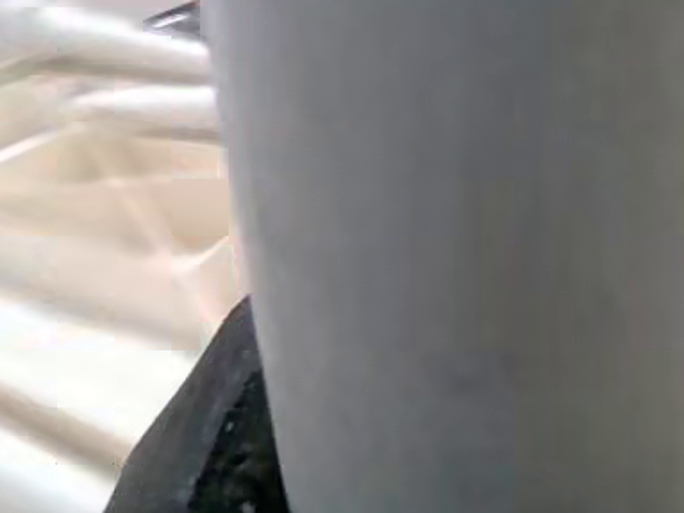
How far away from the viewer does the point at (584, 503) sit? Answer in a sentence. The camera sees the point at (584, 503) at a depth of 2.0 inches.
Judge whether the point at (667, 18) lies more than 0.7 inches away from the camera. yes
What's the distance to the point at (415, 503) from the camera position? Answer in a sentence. The point at (415, 503) is at a depth of 2.1 inches.
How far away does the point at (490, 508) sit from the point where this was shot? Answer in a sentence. The z-distance from the camera to the point at (490, 508) is 2.1 inches.
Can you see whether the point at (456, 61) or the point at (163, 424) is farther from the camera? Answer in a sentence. Of the two, the point at (456, 61) and the point at (163, 424), the farther is the point at (163, 424).
